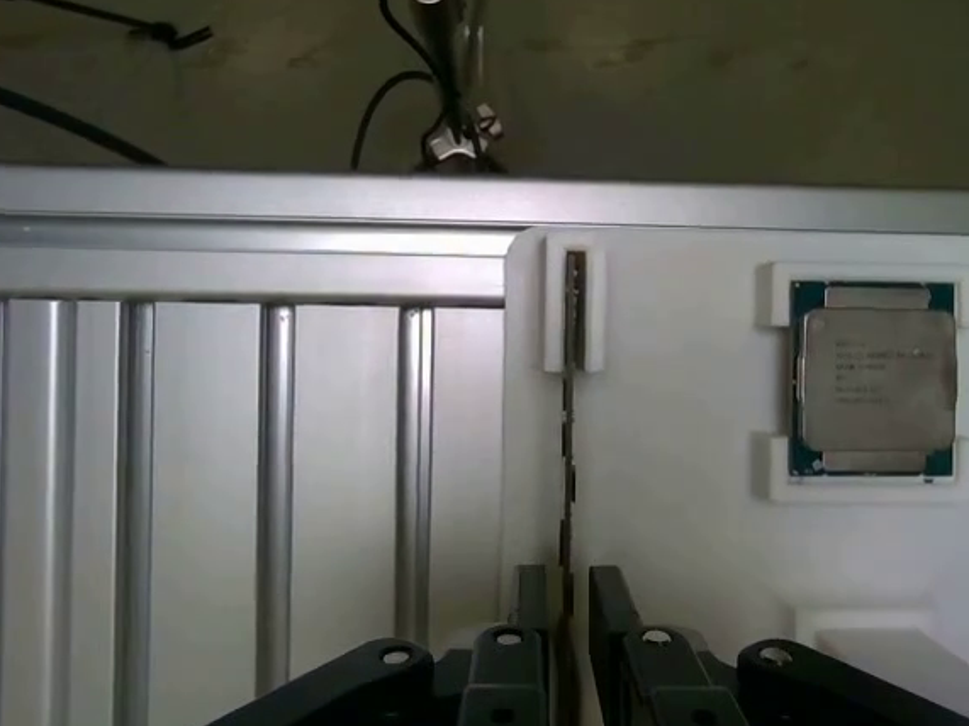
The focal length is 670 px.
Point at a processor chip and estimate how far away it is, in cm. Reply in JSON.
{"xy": [873, 345], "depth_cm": 17.5}
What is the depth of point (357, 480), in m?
0.191
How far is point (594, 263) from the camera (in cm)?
16.3
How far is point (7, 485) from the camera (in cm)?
18.7
